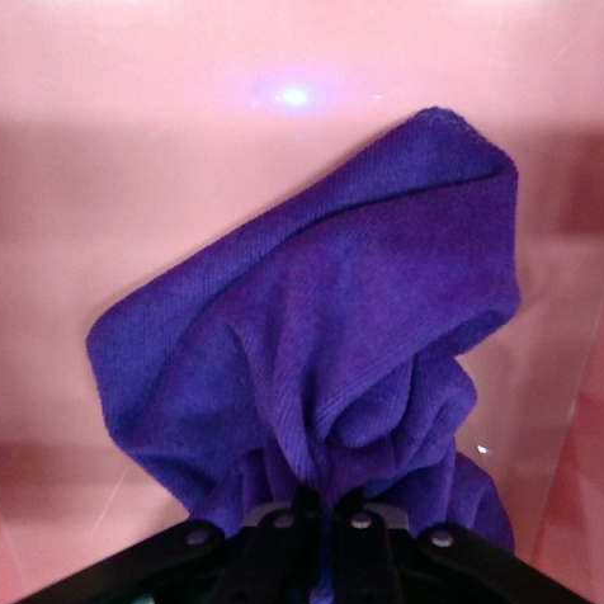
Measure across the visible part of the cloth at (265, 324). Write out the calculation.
Actual size ≈ 11.8 cm
Edges: (97, 320), (495, 330)
Apparent size = √((495 - 97)² + (330 - 320)²) = 398 px
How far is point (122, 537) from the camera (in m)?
0.198
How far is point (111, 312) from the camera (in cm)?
14.6
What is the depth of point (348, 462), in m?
0.133
